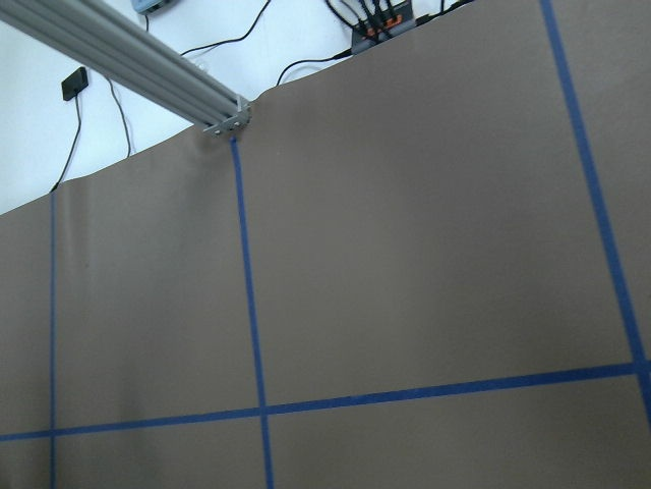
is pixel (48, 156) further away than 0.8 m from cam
Yes
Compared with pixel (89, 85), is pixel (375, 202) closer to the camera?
Yes
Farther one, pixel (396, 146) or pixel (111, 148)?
pixel (111, 148)
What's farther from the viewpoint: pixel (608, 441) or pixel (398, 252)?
pixel (398, 252)
